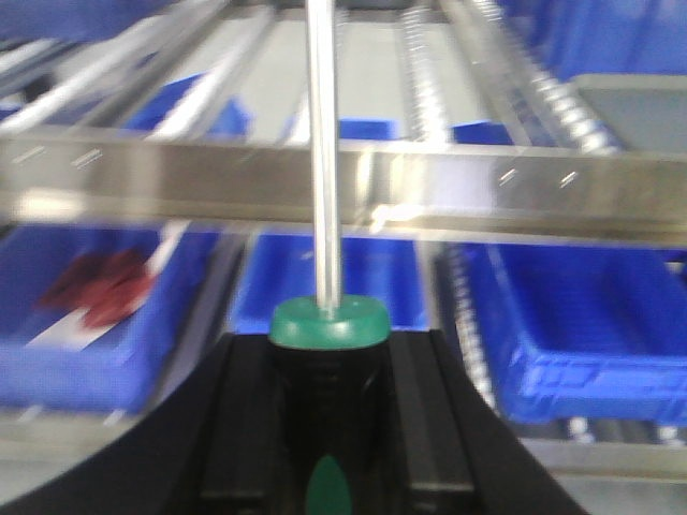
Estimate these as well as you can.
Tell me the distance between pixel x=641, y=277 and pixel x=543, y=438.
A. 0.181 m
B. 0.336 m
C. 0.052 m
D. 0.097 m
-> B. 0.336 m
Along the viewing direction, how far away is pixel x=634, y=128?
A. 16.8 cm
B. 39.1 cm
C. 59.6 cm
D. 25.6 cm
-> C. 59.6 cm
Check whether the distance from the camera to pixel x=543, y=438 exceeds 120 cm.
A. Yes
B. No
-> B. No
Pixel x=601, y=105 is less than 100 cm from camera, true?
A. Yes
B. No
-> A. Yes
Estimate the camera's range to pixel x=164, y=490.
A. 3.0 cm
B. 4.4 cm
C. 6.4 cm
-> C. 6.4 cm
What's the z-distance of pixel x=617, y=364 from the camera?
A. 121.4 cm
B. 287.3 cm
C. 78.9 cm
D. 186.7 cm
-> C. 78.9 cm
